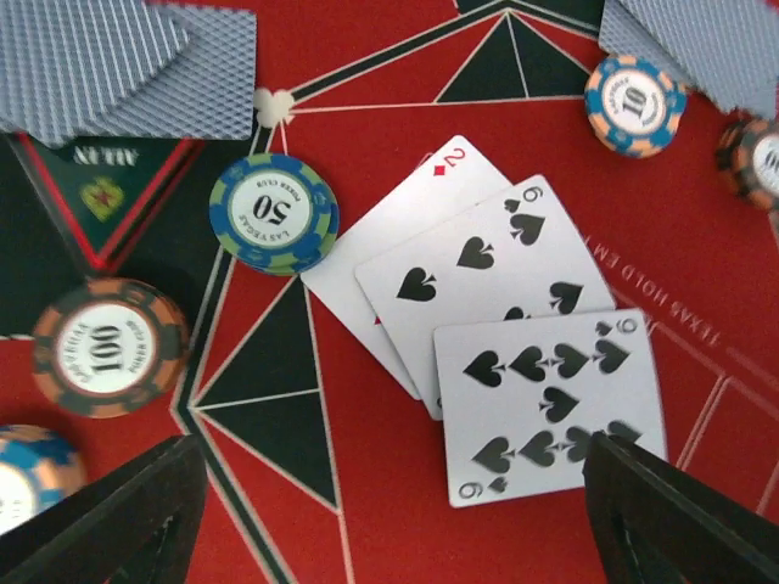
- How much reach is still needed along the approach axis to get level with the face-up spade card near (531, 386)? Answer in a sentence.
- Along the tool axis, the face-up spade card near (531, 386) sits beyond the tool tip by 6.9 cm.
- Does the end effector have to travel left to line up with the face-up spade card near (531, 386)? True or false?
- false
